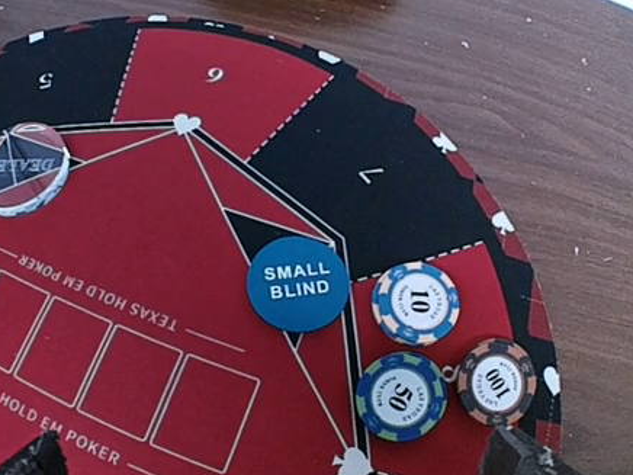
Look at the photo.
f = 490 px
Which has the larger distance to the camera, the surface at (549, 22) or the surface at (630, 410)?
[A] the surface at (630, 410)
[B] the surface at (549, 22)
[B] the surface at (549, 22)
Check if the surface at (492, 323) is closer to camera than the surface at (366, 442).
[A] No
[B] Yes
[A] No
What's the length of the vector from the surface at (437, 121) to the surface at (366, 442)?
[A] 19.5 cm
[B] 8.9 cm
[A] 19.5 cm
